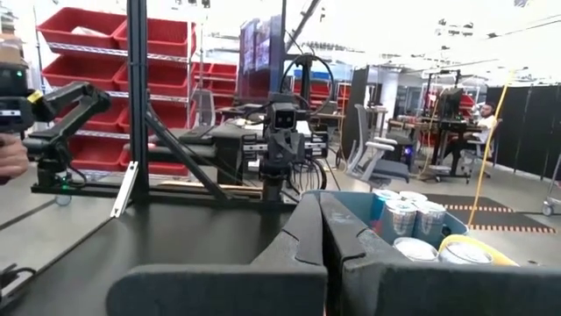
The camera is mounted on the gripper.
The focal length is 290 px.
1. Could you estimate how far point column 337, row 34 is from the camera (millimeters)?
Close to 5450 mm.
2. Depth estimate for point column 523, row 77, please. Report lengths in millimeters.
Close to 5130 mm.
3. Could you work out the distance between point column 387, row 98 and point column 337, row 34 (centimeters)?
158 cm or so.
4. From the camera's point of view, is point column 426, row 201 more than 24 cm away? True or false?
true
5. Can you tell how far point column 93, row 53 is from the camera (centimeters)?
290 cm, roughly.
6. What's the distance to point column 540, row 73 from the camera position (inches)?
I'd estimate 193 in.
